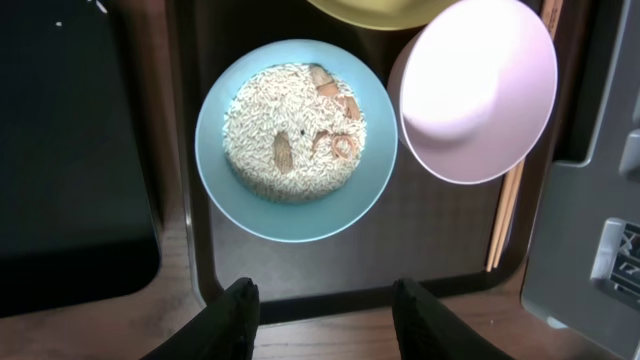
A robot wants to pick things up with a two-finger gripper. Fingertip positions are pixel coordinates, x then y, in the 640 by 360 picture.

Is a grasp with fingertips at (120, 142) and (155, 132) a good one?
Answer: Yes

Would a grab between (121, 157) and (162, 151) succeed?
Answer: Yes

